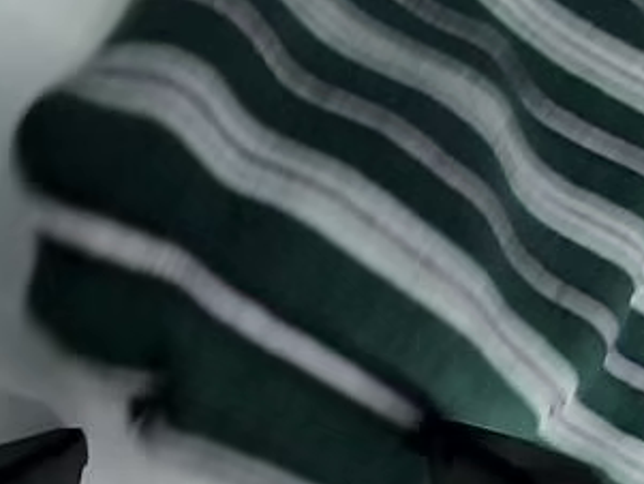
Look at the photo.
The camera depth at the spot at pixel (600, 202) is 14.6cm.
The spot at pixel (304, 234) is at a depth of 10.3cm.
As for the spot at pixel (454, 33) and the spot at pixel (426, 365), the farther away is the spot at pixel (454, 33).
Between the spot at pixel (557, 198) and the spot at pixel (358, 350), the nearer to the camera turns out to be the spot at pixel (358, 350).
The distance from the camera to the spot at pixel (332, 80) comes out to 11.6cm.
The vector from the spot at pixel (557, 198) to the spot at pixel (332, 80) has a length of 5.7cm.
